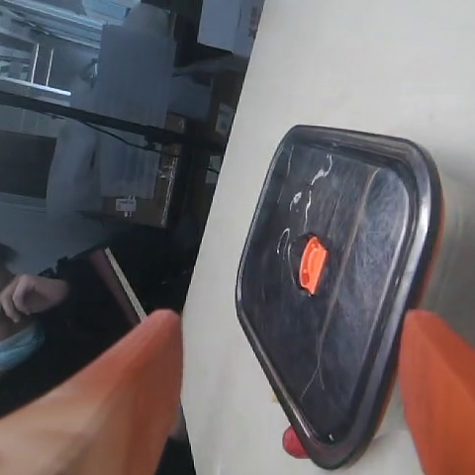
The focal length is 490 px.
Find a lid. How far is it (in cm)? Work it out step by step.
Position in the image: (363, 228)
Endpoints: (287, 418), (373, 135)
Size in pixels = √((373 − 287)² + (418 − 135)²) = 296 px
True size ≈ 15.1 cm
Distance from the camera = focal length × true size ÷ size in pixels = 490 × 15.1 ÷ 296 = 25.0 cm
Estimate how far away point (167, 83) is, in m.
1.974
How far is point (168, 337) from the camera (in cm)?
10.4
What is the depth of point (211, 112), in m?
2.003
